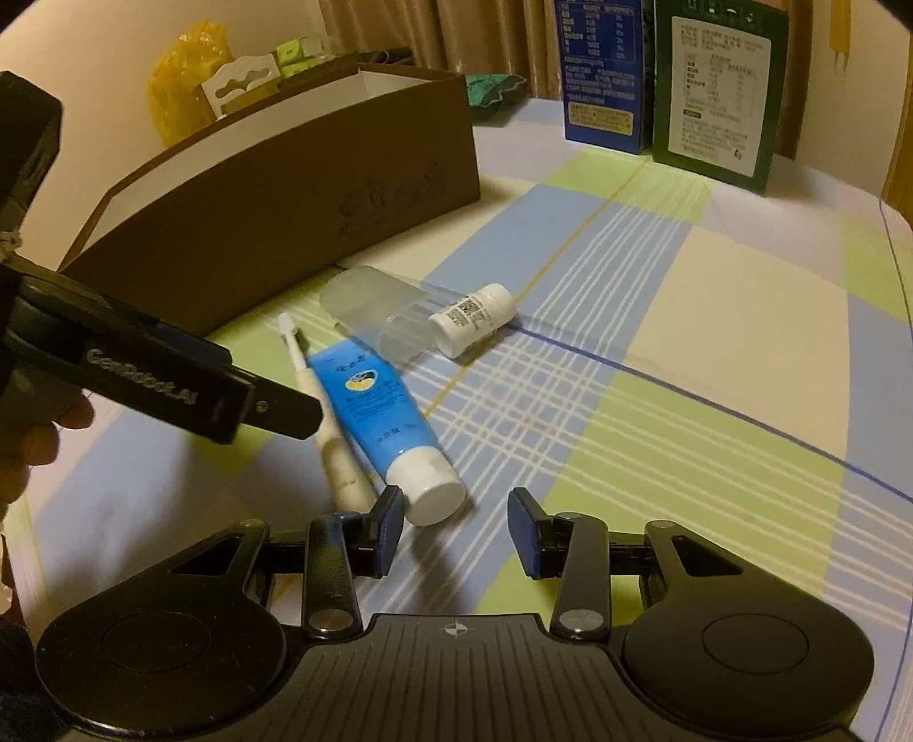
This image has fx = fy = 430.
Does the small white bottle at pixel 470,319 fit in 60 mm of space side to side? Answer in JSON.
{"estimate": true}

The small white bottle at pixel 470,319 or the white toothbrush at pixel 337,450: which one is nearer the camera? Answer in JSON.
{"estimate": "white toothbrush"}

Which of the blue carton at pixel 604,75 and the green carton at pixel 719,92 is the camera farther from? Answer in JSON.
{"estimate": "blue carton"}

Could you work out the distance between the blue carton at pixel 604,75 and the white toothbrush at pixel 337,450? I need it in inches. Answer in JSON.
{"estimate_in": 16.7}

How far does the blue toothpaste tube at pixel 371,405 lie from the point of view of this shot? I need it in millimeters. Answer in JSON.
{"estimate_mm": 208}

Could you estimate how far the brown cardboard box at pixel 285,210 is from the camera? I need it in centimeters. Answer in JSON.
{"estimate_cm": 26.6}

